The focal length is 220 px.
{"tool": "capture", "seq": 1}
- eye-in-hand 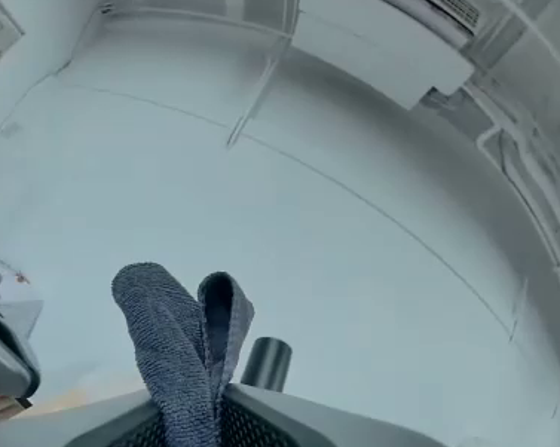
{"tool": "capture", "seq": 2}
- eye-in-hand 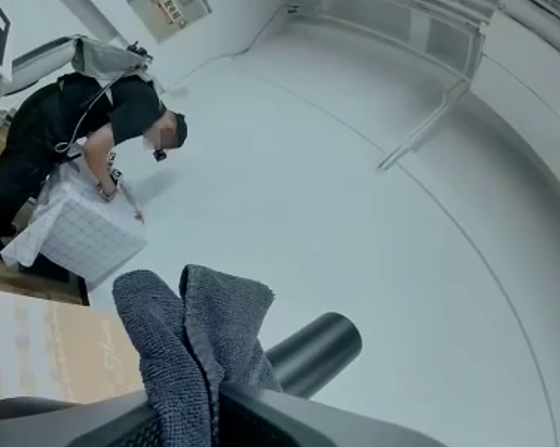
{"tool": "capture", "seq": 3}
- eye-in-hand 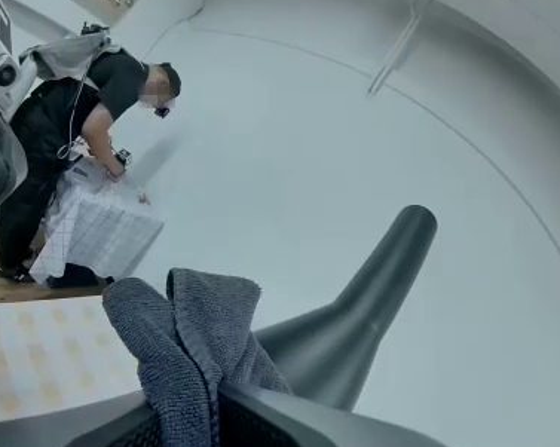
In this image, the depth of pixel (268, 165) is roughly 1.3 m.
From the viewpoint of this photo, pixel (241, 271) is 1.1 m away.
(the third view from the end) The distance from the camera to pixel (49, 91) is 1.2 m.
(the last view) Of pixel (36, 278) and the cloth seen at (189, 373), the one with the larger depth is pixel (36, 278).
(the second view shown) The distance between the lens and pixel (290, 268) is 1.1 m.
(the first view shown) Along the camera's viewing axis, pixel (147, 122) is 1.2 m out.
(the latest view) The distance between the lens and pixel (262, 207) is 1.2 m.
